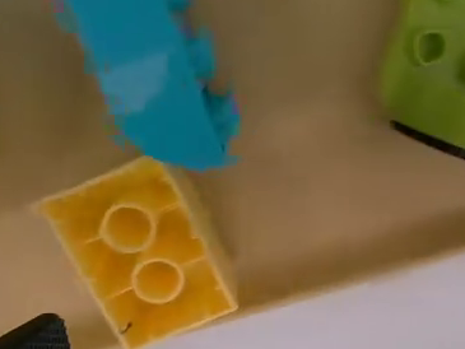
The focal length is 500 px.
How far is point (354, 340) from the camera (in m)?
0.171
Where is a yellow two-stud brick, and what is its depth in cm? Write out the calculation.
Location: (147, 250)
Endpoints: (99, 178), (189, 327)
Span in the image = sqrt((189 - 99)**2 + (327 - 178)**2) = 174 px
Actual span ~ 4.6 cm
Distance from the camera = focal length * actual span / span in the image = 500 * 4.6 / 174 = 13.2 cm
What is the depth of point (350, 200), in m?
0.154
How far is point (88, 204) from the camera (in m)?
0.126
